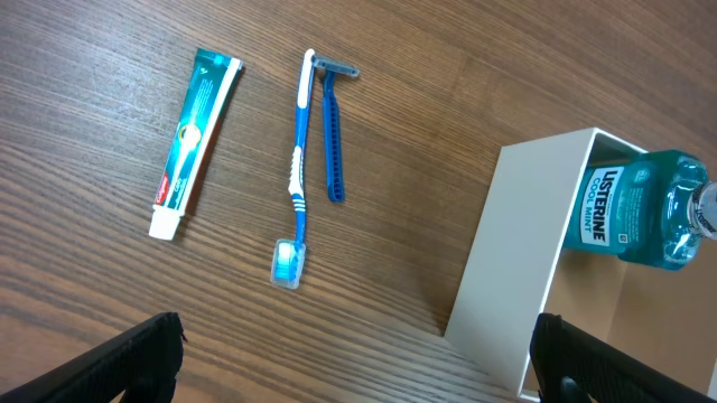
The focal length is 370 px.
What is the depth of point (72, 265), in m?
0.258
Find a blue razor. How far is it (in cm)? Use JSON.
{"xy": [337, 67], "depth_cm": 29.0}
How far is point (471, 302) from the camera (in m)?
0.303
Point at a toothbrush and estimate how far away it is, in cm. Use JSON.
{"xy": [289, 251], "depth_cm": 28.2}
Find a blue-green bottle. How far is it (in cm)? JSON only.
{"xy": [643, 218], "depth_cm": 22.3}
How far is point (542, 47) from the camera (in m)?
0.351
